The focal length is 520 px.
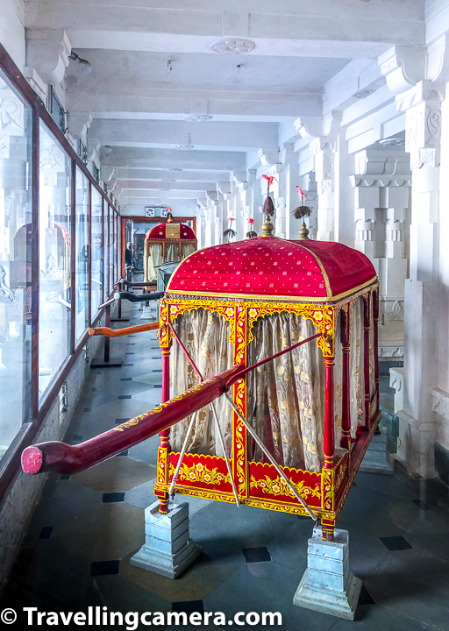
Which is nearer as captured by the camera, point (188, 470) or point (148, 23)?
point (188, 470)

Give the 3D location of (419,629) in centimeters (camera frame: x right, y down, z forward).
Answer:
(89, 144, 240)

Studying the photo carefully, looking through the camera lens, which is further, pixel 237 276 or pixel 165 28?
pixel 165 28

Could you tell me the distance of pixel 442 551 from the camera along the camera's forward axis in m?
3.06

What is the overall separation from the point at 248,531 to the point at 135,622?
101 centimetres

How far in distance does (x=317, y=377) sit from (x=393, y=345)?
15.0 ft

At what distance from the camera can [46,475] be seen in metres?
4.02

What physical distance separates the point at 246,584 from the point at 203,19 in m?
3.67

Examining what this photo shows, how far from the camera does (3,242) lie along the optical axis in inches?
110

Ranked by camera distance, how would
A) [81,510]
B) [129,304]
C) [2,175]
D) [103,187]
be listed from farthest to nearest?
[129,304]
[103,187]
[81,510]
[2,175]

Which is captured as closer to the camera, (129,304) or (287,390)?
(287,390)

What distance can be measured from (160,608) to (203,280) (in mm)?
1642

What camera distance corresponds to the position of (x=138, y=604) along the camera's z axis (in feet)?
8.27

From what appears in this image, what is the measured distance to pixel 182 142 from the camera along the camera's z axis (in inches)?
324

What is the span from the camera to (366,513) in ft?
11.5

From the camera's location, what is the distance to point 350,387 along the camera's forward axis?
354cm

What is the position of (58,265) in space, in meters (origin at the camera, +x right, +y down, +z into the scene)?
(-1.54, -0.47, 4.86)

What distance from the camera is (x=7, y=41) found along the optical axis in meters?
3.07

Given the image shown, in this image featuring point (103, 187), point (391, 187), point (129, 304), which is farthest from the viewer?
point (129, 304)

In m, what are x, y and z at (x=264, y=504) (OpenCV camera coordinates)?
(0.21, 1.02, 2.82)

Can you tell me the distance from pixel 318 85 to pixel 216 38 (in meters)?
2.53

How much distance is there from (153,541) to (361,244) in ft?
15.8

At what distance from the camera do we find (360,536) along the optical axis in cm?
322
